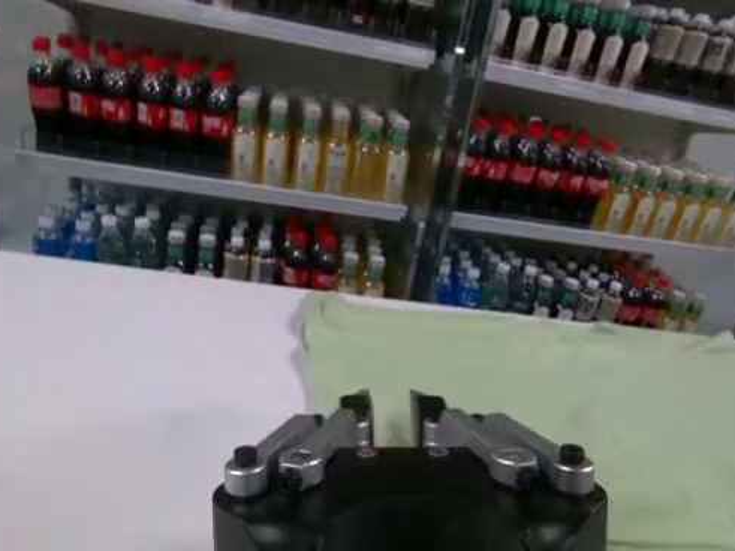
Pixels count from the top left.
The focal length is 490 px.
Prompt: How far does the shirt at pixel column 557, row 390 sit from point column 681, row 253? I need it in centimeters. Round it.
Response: Estimated: 120 centimetres.

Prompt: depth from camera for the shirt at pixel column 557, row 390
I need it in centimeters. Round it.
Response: It's roughly 43 centimetres from the lens.

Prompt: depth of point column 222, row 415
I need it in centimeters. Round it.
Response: Close to 33 centimetres.

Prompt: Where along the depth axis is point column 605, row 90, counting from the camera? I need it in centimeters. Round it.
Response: About 120 centimetres from the camera.

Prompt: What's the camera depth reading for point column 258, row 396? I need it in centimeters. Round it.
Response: I'd estimate 35 centimetres.

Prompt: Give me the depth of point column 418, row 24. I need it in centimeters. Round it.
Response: Close to 114 centimetres.

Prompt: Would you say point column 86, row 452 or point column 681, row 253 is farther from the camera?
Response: Point column 681, row 253.

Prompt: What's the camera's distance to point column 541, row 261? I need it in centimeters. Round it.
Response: That's 152 centimetres.

